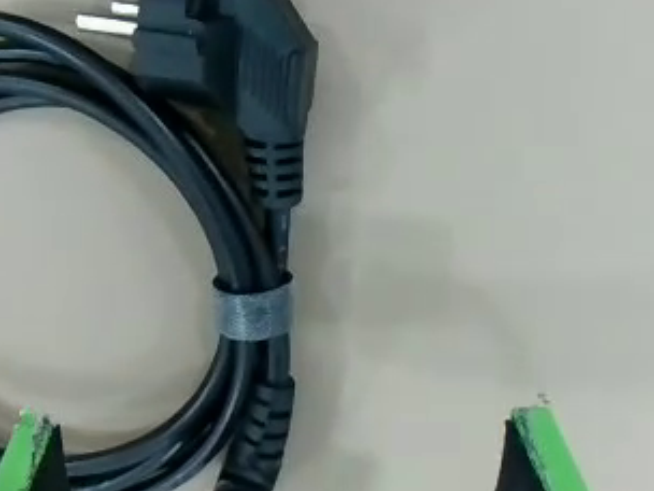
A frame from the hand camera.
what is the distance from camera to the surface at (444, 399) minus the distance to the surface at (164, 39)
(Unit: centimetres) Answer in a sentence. Subtracting the depth of the surface at (164, 39) from that of the surface at (444, 399) gives 4.9 centimetres.
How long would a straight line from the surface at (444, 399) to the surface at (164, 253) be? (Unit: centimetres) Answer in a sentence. The actual distance between the surface at (444, 399) and the surface at (164, 253) is close to 8.9 centimetres.
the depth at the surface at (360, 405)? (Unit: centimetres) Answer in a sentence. The camera sees the surface at (360, 405) at a depth of 21.9 centimetres.
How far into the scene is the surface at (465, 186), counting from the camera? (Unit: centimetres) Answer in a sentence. Relative to the camera, the surface at (465, 186) sits at a depth of 20.2 centimetres.
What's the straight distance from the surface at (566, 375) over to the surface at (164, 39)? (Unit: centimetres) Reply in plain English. Straight-line distance, the surface at (566, 375) to the surface at (164, 39): 14.1 centimetres.
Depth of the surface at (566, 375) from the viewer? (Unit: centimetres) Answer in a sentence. The distance between the lens and the surface at (566, 375) is 21.4 centimetres.
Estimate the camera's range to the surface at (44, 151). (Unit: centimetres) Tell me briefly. The depth at the surface at (44, 151) is 20.6 centimetres.
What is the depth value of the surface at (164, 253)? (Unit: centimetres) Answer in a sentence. The photo places the surface at (164, 253) at a depth of 21.1 centimetres.
